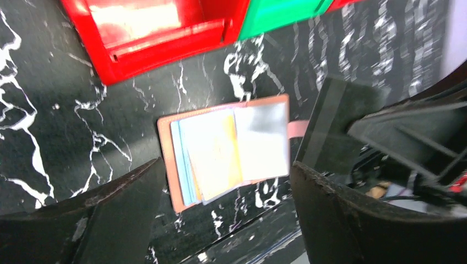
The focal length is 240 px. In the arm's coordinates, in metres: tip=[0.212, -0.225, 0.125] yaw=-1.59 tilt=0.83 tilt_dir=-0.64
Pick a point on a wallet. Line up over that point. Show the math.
Wallet: at (224, 140)
Going straight down, the gripper lands at: (172, 132)
Offset right in the image ≈ 0.057 m
Offset up in the image ≈ -0.015 m
Image right, in the arm's axes = (cos(yaw), sin(yaw)) = (cos(-1.59), sin(-1.59)) = (-0.019, -1.000)
Image up, in the arm's axes = (-sin(yaw), cos(yaw)) = (1.000, -0.019)
Move = offset right * image right + offset up * image up = 0.057 * (-0.019, -1.000) + (-0.015) * (1.000, -0.019) = (-0.016, -0.057) m
Goal = tip + move = (0.212, -0.225) + (-0.016, -0.057) = (0.196, -0.282) m
Length of the move = sqrt((-0.016)^2 + (-0.057)^2) = 0.059 m
Lined up before moving (within 0.02 m)? 0.059 >= 0.02, so no
